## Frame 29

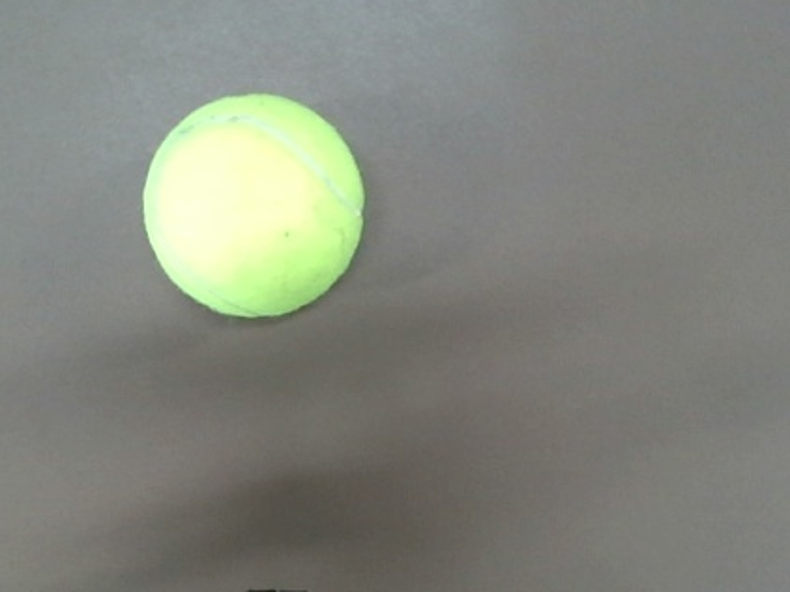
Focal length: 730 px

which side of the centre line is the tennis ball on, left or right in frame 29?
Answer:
left
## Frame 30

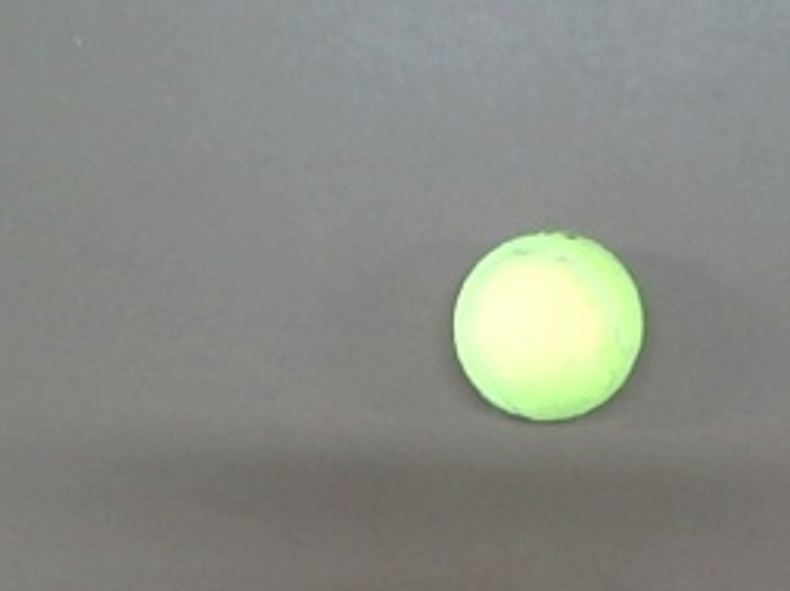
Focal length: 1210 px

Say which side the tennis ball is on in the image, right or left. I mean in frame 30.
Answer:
right
